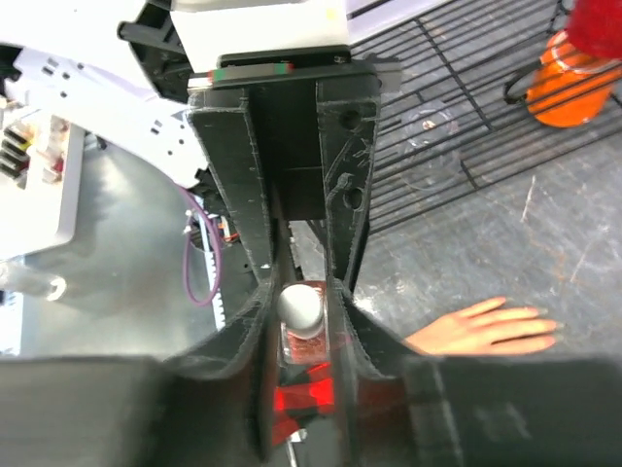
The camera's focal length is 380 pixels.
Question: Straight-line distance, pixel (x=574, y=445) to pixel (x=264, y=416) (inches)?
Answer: 2.2 inches

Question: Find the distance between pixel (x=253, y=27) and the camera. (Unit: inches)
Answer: 5.2 inches

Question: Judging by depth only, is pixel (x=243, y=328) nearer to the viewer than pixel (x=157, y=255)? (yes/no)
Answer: yes

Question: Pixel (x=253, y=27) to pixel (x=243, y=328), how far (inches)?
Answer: 4.0 inches

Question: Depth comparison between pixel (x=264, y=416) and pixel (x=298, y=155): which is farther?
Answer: pixel (x=298, y=155)

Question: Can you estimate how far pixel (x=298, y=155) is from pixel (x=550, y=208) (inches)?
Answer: 17.2 inches

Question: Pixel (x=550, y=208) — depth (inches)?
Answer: 18.7 inches

